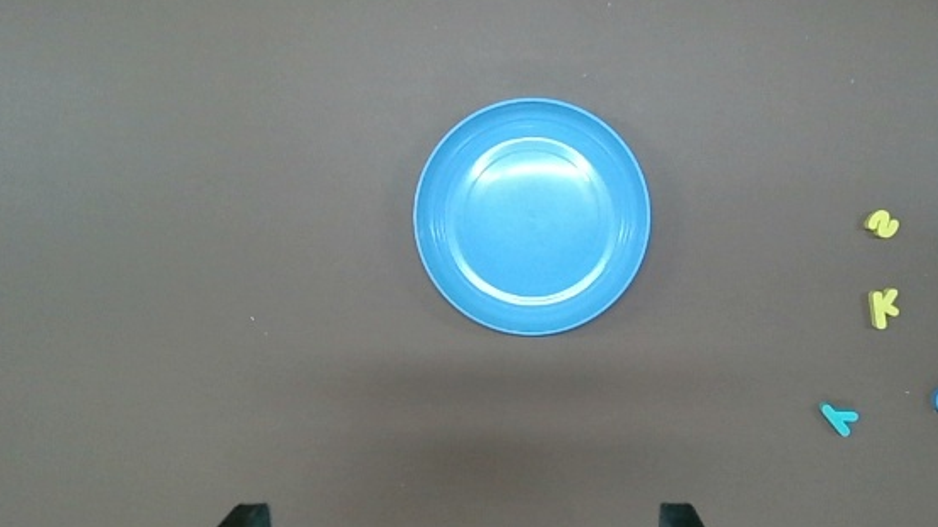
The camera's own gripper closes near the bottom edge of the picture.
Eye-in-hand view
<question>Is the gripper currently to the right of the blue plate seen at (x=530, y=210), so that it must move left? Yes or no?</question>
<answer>no</answer>
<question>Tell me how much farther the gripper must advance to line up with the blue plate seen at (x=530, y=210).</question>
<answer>around 0.406 m</answer>
